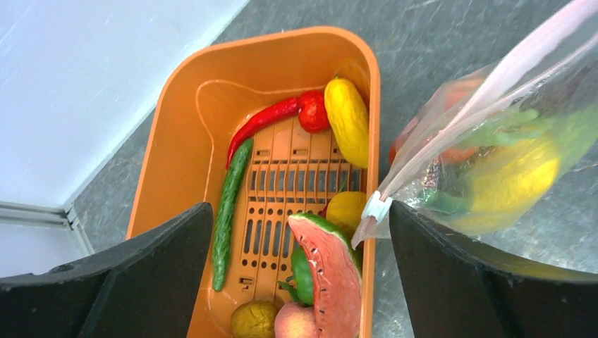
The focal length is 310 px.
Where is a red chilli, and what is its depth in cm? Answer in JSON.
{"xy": [264, 120], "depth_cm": 46.7}
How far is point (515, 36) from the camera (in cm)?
41.7
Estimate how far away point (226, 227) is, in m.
0.445
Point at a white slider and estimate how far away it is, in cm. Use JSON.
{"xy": [376, 208], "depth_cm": 15.3}
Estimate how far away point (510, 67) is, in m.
0.135
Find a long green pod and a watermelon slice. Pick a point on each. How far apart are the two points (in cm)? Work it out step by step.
Long green pod: pixel (229, 204), depth ~ 45.1 cm
Watermelon slice: pixel (328, 274), depth ~ 31.7 cm
Gap in the image plane ~ 14.7 cm
Depth gap = 45.1 - 31.7 = 13.4 cm
Total distance = sqrt(gap in the image plane**2 + depth gap**2) = sqrt(14.7**2 + 13.4**2) = 19.9 cm
